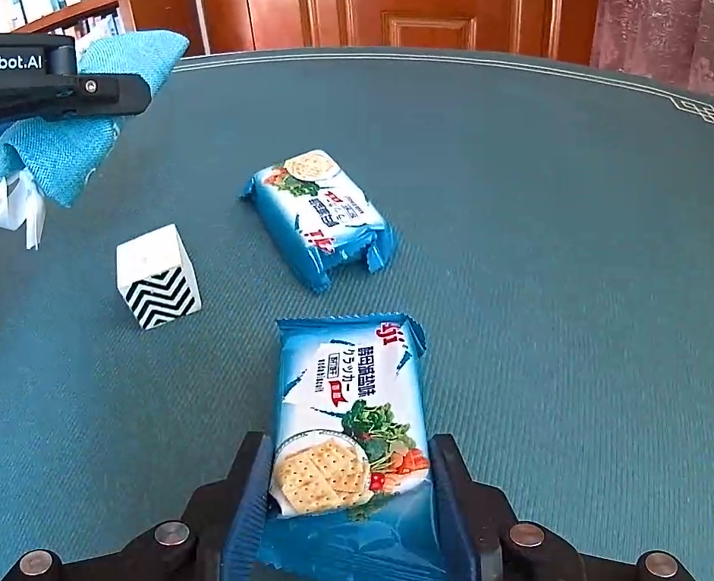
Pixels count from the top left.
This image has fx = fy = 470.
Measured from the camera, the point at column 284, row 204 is 0.214 metres away.
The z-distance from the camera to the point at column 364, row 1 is 0.818 metres.
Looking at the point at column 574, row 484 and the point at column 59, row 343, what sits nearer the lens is the point at column 574, row 484.
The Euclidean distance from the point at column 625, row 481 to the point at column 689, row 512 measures 0.030 metres.
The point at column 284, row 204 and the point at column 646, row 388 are 0.178 metres apart.
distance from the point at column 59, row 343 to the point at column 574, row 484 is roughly 0.232 metres
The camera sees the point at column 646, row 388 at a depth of 0.157 metres.
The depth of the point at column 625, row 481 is 0.133 metres.
